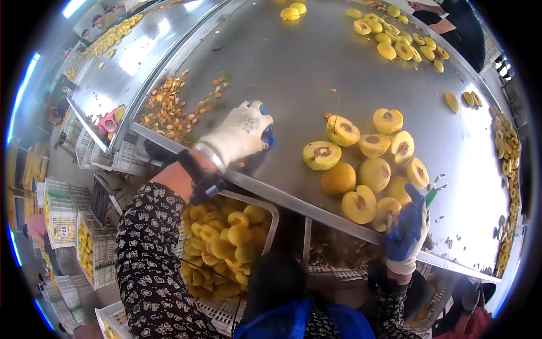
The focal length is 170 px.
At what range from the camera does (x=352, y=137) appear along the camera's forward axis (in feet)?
0.969

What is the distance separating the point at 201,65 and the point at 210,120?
0.222 m

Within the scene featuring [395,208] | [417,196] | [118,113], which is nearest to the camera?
[417,196]

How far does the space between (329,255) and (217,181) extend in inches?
20.14

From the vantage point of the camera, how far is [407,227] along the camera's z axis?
202 millimetres

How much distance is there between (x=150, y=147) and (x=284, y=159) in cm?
52.9

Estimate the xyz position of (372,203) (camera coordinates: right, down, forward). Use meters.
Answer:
(0.191, 0.052, 0.276)

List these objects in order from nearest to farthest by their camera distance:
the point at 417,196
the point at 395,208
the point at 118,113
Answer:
the point at 417,196, the point at 395,208, the point at 118,113

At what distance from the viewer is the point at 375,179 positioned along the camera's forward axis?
0.948 feet

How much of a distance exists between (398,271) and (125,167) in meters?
1.093

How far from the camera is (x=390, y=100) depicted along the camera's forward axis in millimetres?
359

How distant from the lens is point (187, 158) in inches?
9.04

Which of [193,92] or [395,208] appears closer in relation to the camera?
[395,208]

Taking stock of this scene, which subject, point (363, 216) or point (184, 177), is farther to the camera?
point (363, 216)

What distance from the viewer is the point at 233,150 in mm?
264

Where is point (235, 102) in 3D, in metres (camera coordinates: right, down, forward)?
(-0.084, -0.178, 0.392)

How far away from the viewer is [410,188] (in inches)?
8.82

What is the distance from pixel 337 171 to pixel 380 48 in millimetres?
460

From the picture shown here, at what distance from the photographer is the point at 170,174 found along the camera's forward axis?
0.714 ft

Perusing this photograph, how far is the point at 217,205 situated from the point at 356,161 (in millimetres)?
470

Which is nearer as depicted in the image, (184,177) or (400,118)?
(184,177)

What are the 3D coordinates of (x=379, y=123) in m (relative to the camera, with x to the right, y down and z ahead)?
(0.232, -0.109, 0.301)

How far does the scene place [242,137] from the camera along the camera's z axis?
26.9 cm
